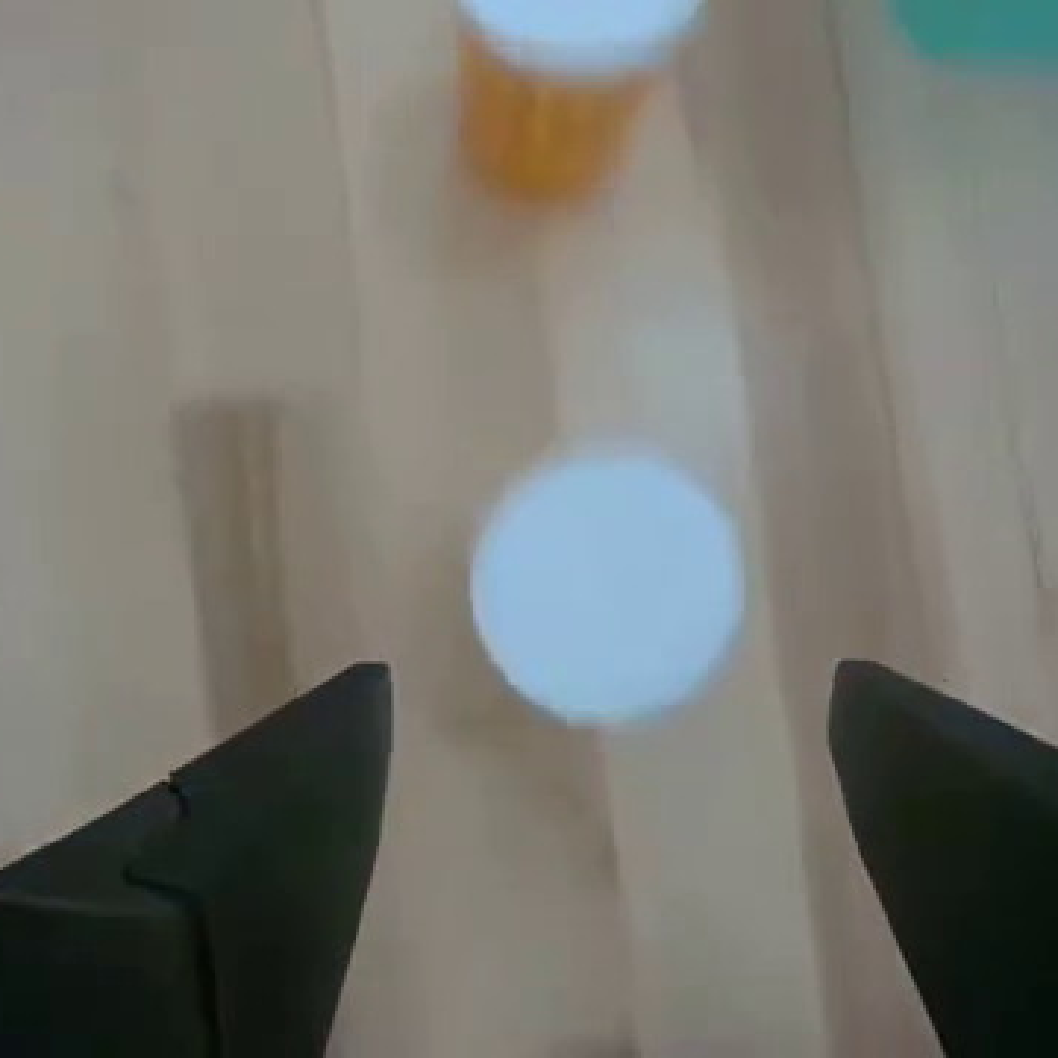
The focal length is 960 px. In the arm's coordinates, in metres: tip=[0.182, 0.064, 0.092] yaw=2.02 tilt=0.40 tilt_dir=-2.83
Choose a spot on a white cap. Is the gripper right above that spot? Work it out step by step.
White cap: at (609, 556)
Where the gripper would land: (567, 654)
Gap right in the image ≈ 0.008 m
Gap up in the image ≈ 0.016 m
Image right, in the arm's axes = (cos(yaw), sin(yaw)) = (cos(2.02), sin(2.02)) = (-0.434, 0.901)
Image up, in the arm's axes = (-sin(yaw), cos(yaw)) = (-0.901, -0.434)
Move = gap right · image right + gap up · image up = 0.008 · (-0.434, 0.901) + 0.016 · (-0.901, -0.434) = (-0.018, 0.000) m
New position = tip + move = (0.182, 0.064) + (-0.018, 0.000) = (0.164, 0.064) m
Length of the move = √((-0.018)² + 0.000²) = 0.018 m
Lined up (within 0.02 m)? 0.018 < 0.02, so yes
